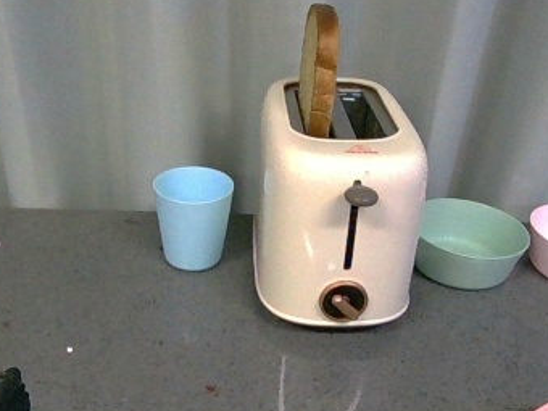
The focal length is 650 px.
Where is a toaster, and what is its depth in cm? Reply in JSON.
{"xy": [342, 195], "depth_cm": 47.8}
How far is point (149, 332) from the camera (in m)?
0.55
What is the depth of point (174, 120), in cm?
67.5
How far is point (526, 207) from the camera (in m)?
0.74
